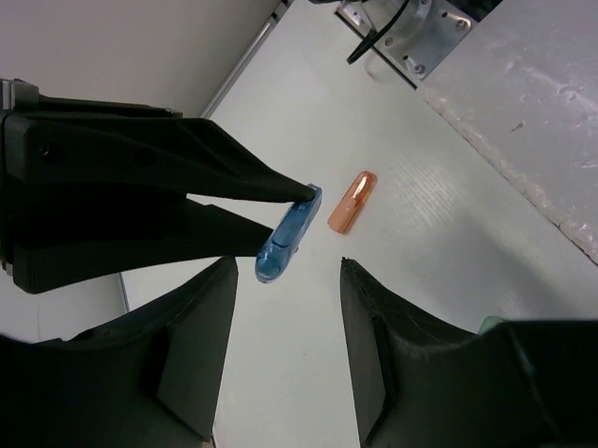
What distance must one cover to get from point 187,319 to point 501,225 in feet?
1.15

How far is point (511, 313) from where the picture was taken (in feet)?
1.12

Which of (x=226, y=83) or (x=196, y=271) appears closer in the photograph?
(x=196, y=271)

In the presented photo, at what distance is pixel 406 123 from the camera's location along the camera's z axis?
44.5 cm

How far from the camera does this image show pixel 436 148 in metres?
0.41

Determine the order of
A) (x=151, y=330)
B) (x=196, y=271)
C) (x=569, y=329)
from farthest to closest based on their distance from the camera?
(x=196, y=271)
(x=151, y=330)
(x=569, y=329)

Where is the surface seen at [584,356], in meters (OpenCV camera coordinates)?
(0.025, 0.011, 0.032)

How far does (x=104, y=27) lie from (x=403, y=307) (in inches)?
28.44

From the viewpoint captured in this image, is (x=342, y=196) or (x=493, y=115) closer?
(x=493, y=115)

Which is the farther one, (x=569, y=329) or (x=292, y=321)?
(x=292, y=321)

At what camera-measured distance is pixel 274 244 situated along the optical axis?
0.16 m

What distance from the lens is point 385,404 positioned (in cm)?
7.6

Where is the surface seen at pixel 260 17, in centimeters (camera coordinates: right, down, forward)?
(-7.6, -40.3, 71.9)

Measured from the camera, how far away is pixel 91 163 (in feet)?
0.47

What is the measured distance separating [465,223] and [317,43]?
14.28 inches

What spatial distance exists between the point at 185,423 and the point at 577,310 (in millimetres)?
343

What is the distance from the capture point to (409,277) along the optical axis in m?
0.41

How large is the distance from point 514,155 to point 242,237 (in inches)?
11.82

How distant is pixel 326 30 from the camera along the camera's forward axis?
55.8 cm

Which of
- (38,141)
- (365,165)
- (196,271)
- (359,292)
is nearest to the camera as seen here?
(359,292)

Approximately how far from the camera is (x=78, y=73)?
653mm

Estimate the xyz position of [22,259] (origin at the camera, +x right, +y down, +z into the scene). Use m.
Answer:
(-0.107, 0.014, 0.143)

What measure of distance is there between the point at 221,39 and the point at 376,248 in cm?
53.6
